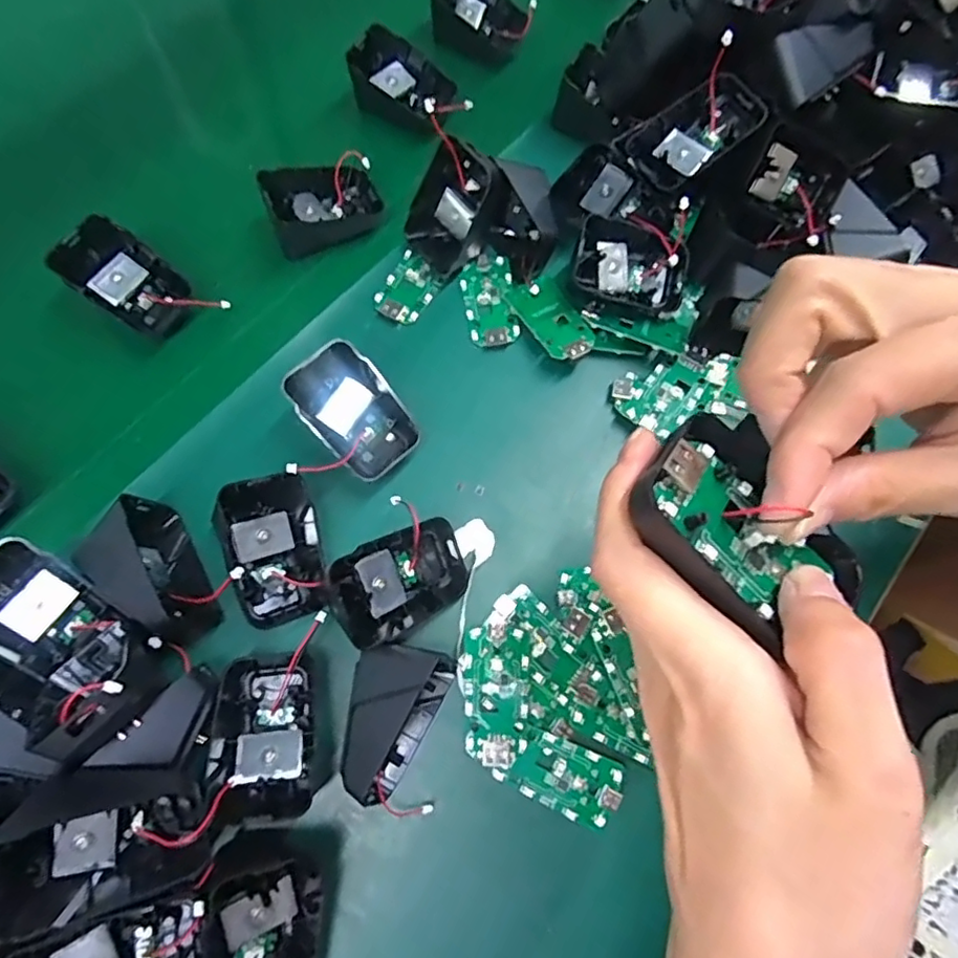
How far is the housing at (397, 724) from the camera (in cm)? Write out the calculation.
Edge pixels: (431, 650), (353, 798)
True span ≈ 7.6 cm
Span in the image = √((431 - 353)² + (798 - 650)²) = 167 px
Focal length ≈ 620 px
Depth = focal length · true span / span in the image = 620 · 7.6 / 167 = 28.2 cm
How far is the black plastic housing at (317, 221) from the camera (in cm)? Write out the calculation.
Edge pixels: (270, 221), (373, 183)
True span ≈ 6.7 cm
Span in the image = √((373 - 270)² + (221 - 183)²) = 110 px
Depth = focal length · true span / span in the image = 620 · 6.7 / 110 = 37.8 cm
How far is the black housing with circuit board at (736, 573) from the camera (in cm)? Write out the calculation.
Edge pixels: (700, 413), (851, 605)
True span ≈ 6.8 cm
Span in the image = √((851 - 700)² + (605 - 413)²) = 244 px
Depth = focal length · true span / span in the image = 620 · 6.8 / 244 = 17.3 cm
